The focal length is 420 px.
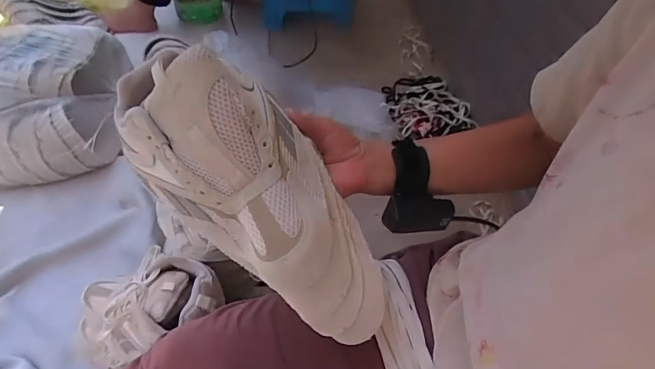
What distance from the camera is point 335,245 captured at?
0.346 m

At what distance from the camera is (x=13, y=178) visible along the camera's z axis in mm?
955

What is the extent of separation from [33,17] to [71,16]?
3.95 inches

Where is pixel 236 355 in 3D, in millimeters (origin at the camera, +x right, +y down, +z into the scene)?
(-94, 177, 437)

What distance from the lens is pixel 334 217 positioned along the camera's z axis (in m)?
0.361

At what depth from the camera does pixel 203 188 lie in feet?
1.042

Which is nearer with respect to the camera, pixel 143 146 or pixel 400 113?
pixel 143 146

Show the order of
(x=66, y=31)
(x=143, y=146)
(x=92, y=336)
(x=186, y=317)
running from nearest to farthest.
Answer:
(x=143, y=146), (x=186, y=317), (x=92, y=336), (x=66, y=31)

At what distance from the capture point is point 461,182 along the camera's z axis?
0.459 metres

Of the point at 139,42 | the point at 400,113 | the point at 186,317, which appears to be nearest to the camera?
the point at 186,317

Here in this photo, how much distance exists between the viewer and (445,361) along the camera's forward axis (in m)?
0.385

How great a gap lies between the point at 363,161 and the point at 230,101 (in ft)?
0.592

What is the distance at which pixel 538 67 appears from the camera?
1320 mm

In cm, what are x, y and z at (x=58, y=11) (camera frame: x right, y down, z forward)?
(-84.0, -54.0, 132.3)

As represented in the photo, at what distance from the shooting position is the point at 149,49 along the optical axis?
1156 millimetres

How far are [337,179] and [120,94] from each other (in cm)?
21.0

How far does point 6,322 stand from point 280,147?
28.93 inches

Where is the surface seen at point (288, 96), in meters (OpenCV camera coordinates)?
(-0.106, -0.240, 1.160)

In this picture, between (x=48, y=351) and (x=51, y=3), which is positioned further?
(x=51, y=3)

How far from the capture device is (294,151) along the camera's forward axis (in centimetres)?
34.7

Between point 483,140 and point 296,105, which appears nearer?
point 483,140

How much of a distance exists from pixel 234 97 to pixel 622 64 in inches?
10.21

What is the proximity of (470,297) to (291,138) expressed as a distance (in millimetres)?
204
